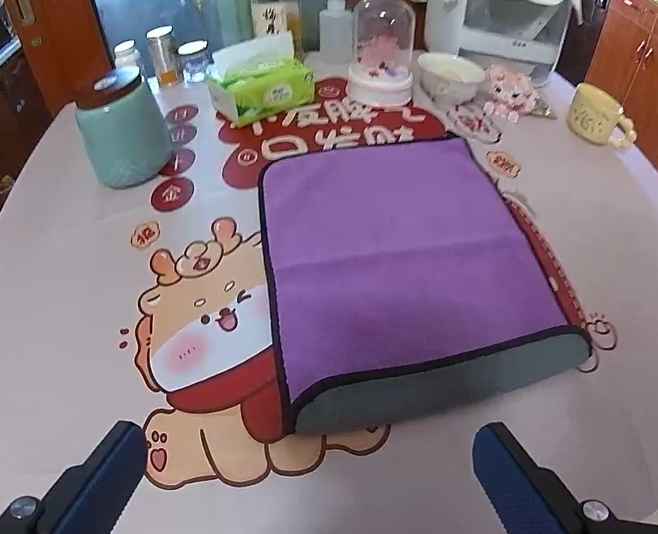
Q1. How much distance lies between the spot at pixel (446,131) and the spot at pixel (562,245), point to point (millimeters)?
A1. Close to 233 millimeters.

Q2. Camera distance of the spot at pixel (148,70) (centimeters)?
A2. I'd say 62.9 centimeters.

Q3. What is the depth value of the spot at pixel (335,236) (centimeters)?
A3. I'd say 39.6 centimeters.

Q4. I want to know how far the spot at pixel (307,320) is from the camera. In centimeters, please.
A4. Its depth is about 33.8 centimeters.

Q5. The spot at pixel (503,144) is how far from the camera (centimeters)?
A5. 53.0 centimeters, roughly.

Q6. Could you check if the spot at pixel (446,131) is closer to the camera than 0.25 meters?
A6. no

